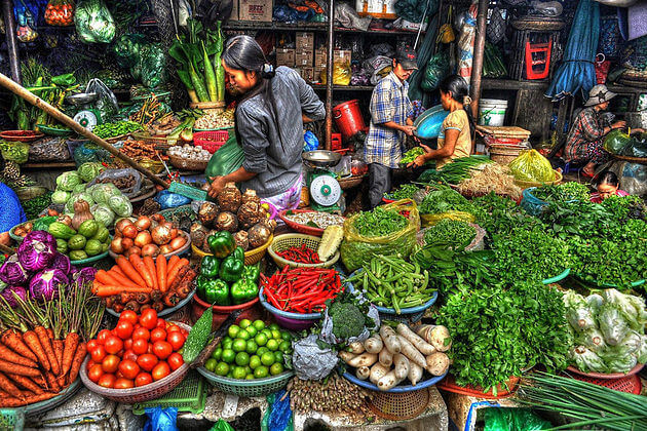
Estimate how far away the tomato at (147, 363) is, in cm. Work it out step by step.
Opposite edges: (136, 361), (159, 361)
Physical span ≈ 12.4 cm
Span in the image = 159 − 136 = 23 px
Focal length ≈ 410 px
Distance = focal length × physical span ÷ span in the image = 410 × 12.4 ÷ 23 = 221.0 cm
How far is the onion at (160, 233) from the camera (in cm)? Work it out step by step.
Opposite edges: (151, 234), (171, 234)
Physical span ≈ 15.4 cm
Span in the image = 171 − 151 = 20 px
Distance = focal length × physical span ÷ span in the image = 410 × 15.4 ÷ 20 = 315.7 cm
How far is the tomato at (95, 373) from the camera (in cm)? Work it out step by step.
Opposite edges: (96, 363), (96, 383)
Physical span ≈ 10.5 cm
Span in the image = 383 − 363 = 20 px
Distance = focal length × physical span ÷ span in the image = 410 × 10.5 ÷ 20 = 215.2 cm
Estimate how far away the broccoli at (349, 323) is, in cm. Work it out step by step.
Opposite edges: (346, 302), (346, 340)
Physical span ≈ 21.6 cm
Span in the image = 340 − 302 = 38 px
Distance = focal length × physical span ÷ span in the image = 410 × 21.6 ÷ 38 = 233.1 cm
